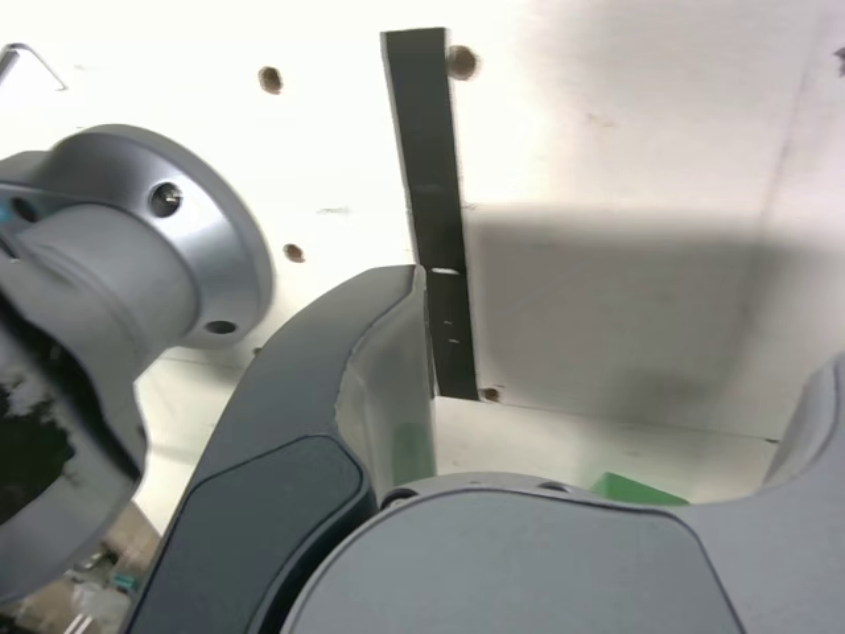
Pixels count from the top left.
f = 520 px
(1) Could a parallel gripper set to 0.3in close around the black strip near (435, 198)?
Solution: No.
